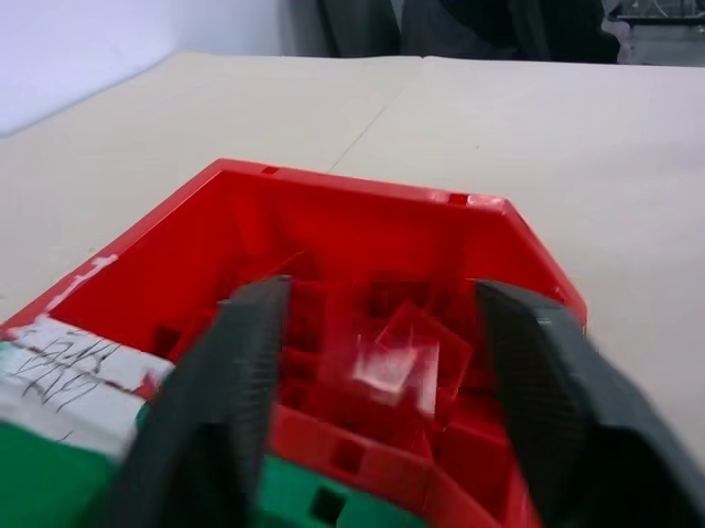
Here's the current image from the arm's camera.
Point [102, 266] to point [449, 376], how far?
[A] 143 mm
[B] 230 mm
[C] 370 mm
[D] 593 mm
[A]

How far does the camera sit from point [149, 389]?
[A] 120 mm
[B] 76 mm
[A]

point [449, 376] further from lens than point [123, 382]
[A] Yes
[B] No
[A]

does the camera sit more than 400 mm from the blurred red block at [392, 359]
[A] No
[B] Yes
[A]

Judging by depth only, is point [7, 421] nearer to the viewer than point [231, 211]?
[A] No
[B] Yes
[B]

